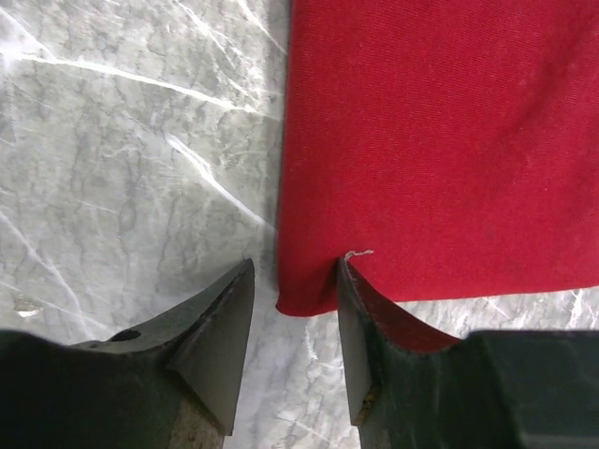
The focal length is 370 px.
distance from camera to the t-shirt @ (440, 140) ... 14cm
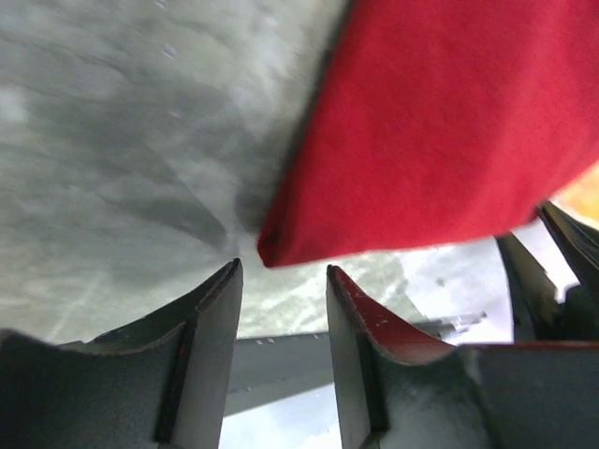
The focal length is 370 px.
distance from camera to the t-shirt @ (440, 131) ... 13cm
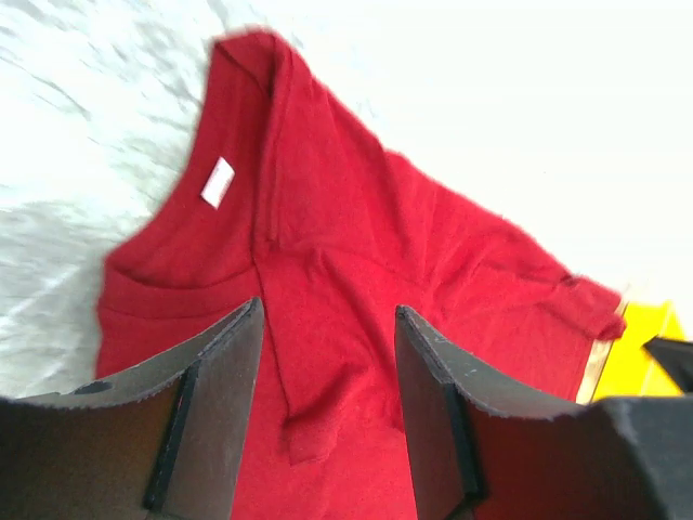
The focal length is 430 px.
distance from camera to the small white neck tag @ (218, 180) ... 26cm
